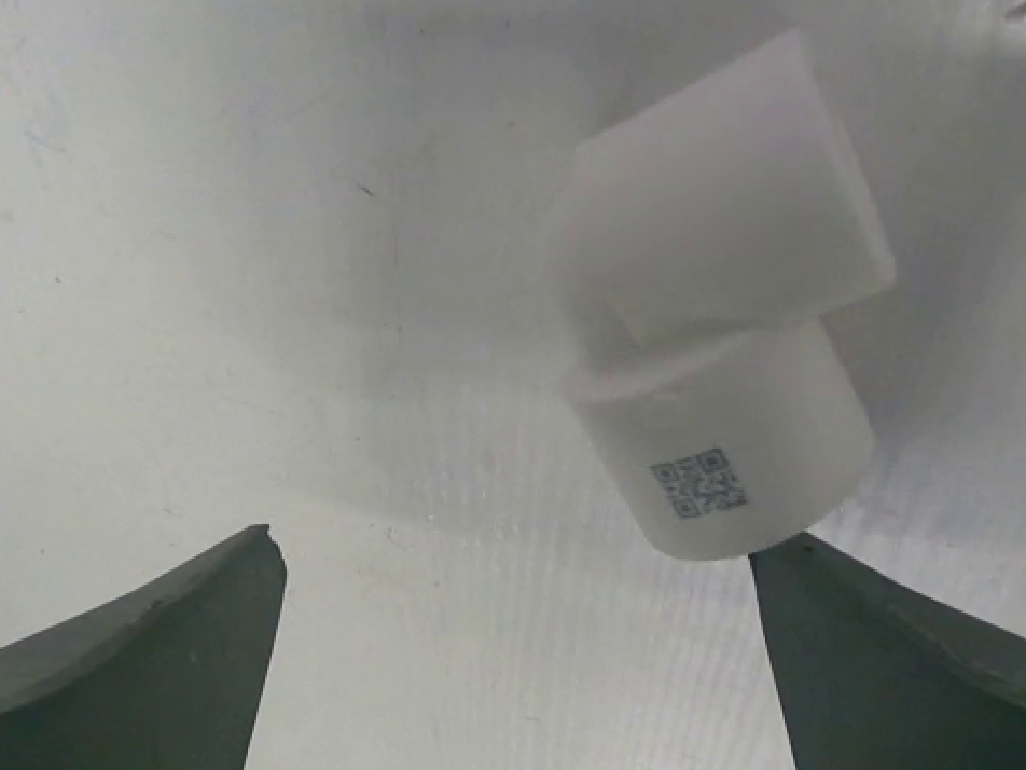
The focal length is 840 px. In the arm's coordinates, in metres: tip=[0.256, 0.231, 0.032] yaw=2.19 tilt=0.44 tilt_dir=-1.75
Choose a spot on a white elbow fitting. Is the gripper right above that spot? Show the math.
White elbow fitting: pixel (712, 223)
Where the gripper would land: (553, 472)
Offset right in the picture ≈ 0.029 m
Offset up in the picture ≈ 0.064 m
Picture right, in the arm's axes = (cos(yaw), sin(yaw)) = (cos(2.19), sin(2.19)) = (-0.580, 0.814)
Picture up, in the arm's axes = (-sin(yaw), cos(yaw)) = (-0.814, -0.580)
Move = offset right × picture right + offset up × picture up = 0.029 × (-0.580, 0.814) + 0.064 × (-0.814, -0.580) = (-0.069, -0.014) m
New position = tip + move = (0.256, 0.231) + (-0.069, -0.014) = (0.187, 0.217) m
Length of the move = √((-0.069)² + (-0.014)²) = 0.070 m
Lined up (within 0.02 m)? 0.070 ≥ 0.02, so no
